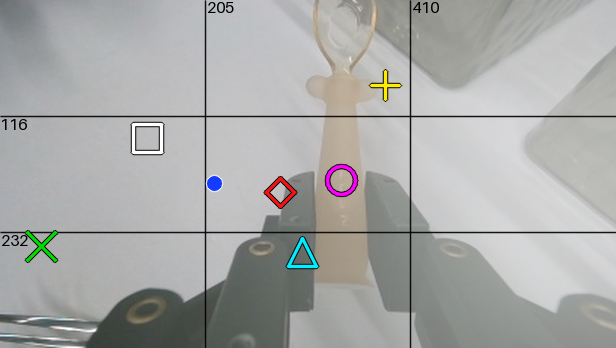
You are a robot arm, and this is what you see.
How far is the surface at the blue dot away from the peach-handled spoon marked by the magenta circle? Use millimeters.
80
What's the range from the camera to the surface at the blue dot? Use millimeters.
147
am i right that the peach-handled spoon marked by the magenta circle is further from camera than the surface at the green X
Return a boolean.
False
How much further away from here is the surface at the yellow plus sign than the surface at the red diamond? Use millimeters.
22
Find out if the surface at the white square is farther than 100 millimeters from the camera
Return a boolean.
True
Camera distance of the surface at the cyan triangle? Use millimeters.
71
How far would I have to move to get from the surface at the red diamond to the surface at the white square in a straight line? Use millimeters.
77
